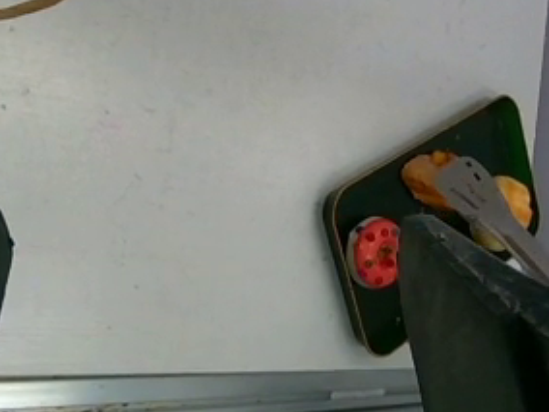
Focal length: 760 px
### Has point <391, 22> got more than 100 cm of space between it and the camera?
No.

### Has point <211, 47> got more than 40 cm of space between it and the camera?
Yes.

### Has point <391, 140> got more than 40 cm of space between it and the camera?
Yes.

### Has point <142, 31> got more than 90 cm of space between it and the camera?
No.

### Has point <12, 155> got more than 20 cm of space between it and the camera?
Yes.

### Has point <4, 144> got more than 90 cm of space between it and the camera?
No.

